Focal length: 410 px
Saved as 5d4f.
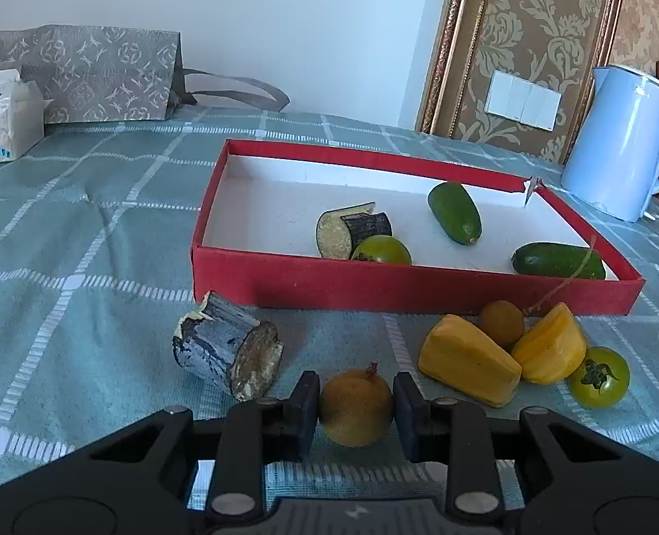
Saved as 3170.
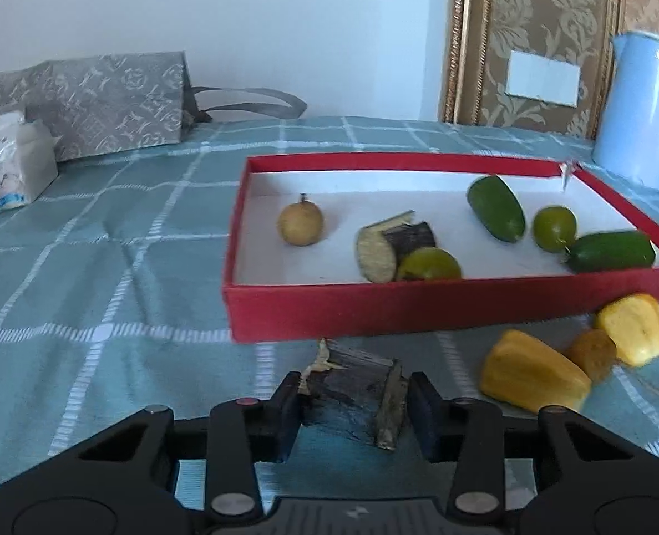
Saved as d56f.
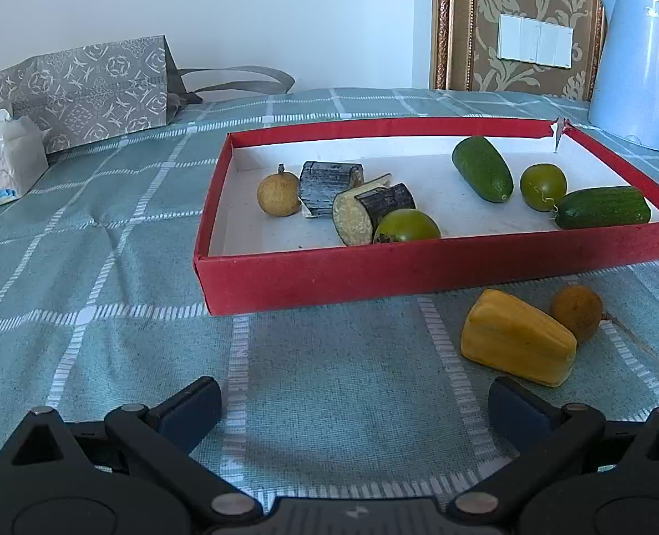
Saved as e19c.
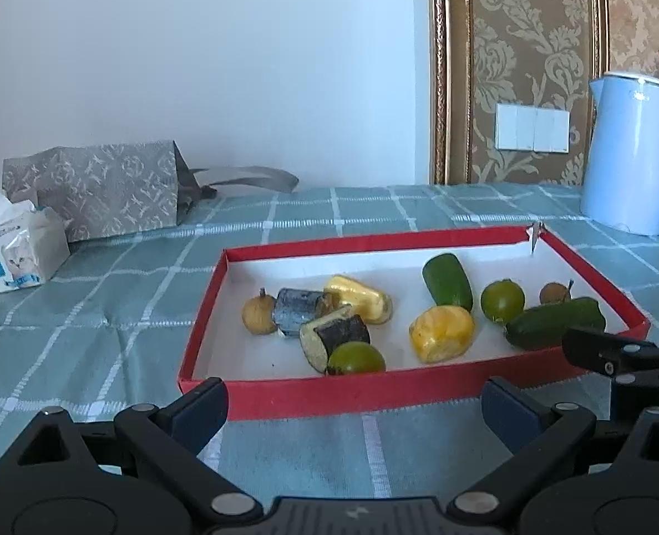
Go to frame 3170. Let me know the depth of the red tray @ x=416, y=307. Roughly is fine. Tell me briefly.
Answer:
19 centimeters, roughly.
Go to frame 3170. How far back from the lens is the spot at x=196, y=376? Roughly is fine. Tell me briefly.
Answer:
Maybe 17 centimeters.
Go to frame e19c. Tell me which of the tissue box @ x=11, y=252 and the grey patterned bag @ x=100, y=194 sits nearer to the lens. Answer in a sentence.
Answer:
The tissue box is in front.
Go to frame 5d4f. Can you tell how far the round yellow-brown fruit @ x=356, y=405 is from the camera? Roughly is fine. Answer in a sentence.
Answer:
The depth is 13 centimeters.
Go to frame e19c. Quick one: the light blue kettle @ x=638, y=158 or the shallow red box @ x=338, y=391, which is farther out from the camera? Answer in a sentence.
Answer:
It would be the light blue kettle.
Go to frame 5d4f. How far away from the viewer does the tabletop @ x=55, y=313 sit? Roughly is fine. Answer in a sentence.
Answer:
I'd say 18 centimeters.
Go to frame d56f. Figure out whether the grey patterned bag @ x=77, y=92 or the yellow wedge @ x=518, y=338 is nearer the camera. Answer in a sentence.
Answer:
That would be the yellow wedge.
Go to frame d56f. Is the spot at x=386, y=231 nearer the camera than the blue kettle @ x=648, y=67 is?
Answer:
yes
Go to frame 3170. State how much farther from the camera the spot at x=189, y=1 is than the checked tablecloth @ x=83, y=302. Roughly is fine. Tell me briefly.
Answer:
Around 40 centimeters deeper.
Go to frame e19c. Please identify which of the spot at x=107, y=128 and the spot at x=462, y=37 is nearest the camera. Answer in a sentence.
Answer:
That's the spot at x=462, y=37.
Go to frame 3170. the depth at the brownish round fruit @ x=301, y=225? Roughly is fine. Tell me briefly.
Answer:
26 centimeters.
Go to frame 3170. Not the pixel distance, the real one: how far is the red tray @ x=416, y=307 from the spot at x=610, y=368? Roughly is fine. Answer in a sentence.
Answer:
It comes to 10 centimeters.
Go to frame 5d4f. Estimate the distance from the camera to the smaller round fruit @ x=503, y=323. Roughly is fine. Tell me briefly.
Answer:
20 centimeters.
